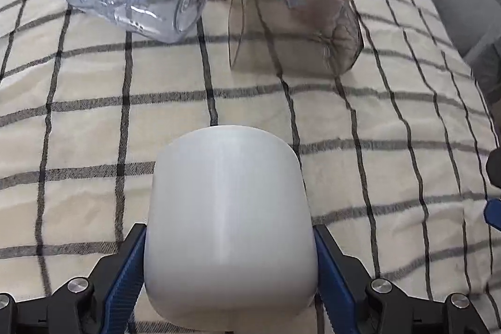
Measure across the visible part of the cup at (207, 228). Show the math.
Real size ≈ 5.7 cm
Edges: (147, 228), (312, 228)
Size in the image = 312 - 147 = 165 px
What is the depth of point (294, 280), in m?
0.083
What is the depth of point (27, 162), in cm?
16.6
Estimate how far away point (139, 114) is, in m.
0.189
